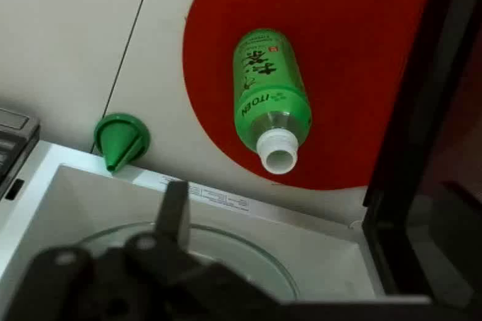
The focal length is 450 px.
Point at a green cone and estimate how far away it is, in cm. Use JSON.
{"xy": [120, 129], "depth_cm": 54.9}
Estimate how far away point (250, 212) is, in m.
0.585
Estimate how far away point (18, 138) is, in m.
0.501
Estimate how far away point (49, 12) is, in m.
0.490
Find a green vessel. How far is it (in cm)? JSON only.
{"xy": [271, 100], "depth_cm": 37.2}
